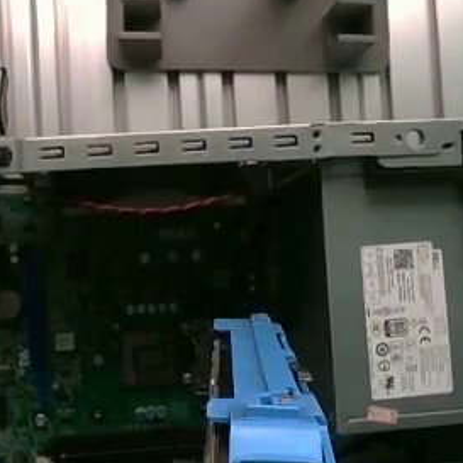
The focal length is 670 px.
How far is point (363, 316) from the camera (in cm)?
33.9
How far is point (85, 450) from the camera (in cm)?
45.9
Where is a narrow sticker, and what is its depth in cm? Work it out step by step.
Position in the image: (402, 273)
Opposite edges: (400, 245), (413, 395)
Apparent span = √((413 - 400)² + (395 - 245)²) = 151 px
True span ≈ 7.7 cm
Depth = focal length × true span / apparent span = 670 × 7.7 / 151 = 34.2 cm
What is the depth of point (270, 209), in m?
0.477
